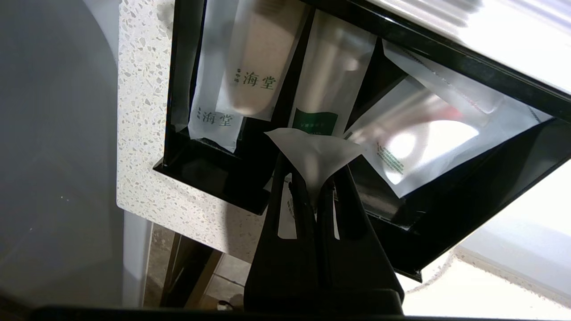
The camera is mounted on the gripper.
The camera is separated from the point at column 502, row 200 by 6 inches.
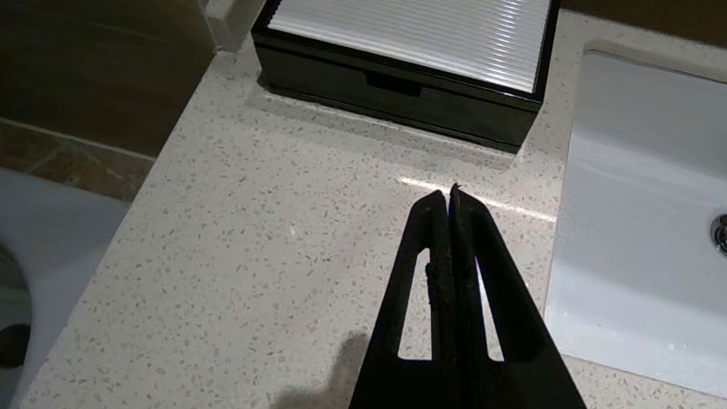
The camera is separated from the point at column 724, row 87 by 17 inches.
